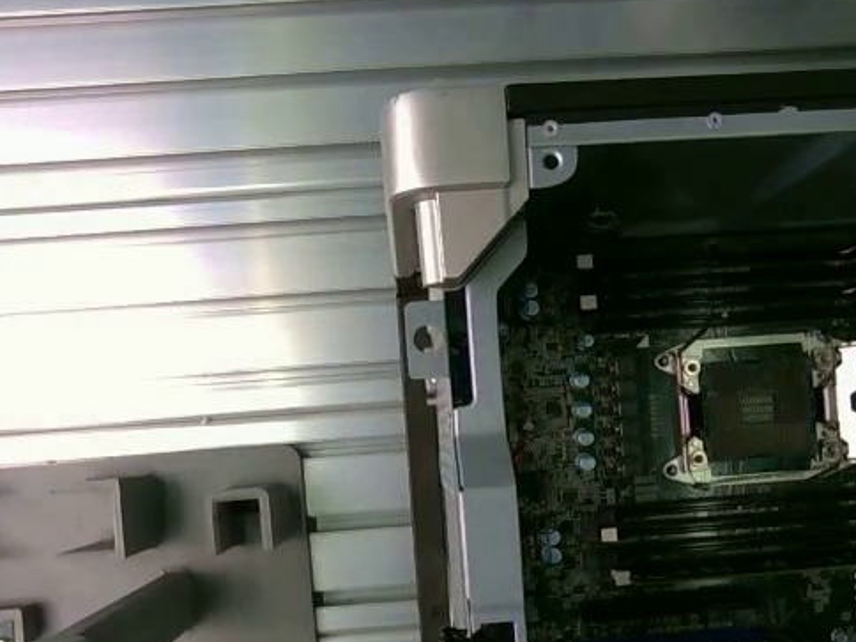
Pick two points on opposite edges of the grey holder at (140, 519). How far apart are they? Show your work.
Physical size ≈ 3.6 cm
Edge pixels: (115, 478), (115, 554)
Apparent size = 554 − 478 = 76 px
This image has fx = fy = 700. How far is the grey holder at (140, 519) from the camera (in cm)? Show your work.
Distance from the camera = focal length × physical size ÷ apparent size = 700 × 3.6 ÷ 76 = 33.2 cm
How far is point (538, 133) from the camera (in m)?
0.21
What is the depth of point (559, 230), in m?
0.33
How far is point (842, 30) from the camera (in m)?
0.37
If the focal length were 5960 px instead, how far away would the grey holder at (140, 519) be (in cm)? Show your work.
Distance from the camera = focal length × physical size ÷ apparent size = 5960 × 3.6 ÷ 76 = 282.3 cm
